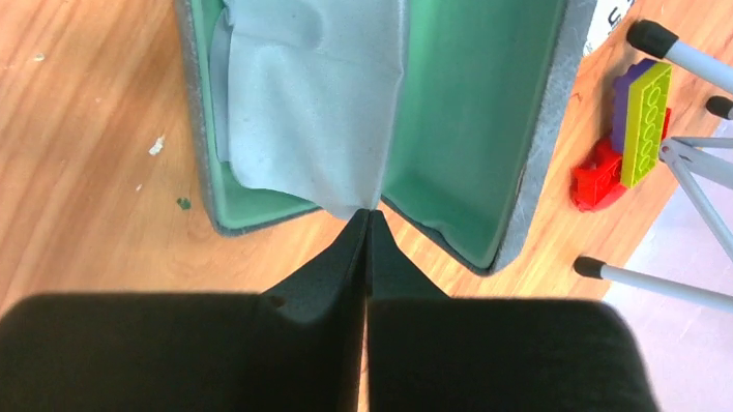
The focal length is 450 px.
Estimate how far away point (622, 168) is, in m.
0.337
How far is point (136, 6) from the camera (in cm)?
12.5
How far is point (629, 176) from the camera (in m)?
0.333
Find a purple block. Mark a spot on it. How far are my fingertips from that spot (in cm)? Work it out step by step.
Where the fingertips would meet: pixel (368, 219), depth ≈ 14.9 cm
Purple block: pixel (623, 81), depth ≈ 29.1 cm
Ahead = object depth − fingertip depth = 29.1 − 14.9 = 14.2 cm
Right of the fingertips ≈ 16.2 cm
Down from the fingertips ≈ -7.2 cm
Distance = √(ahead² + right² + down²) = √(14.2² + 16.2² + (-7.2)²) = 22.7 cm
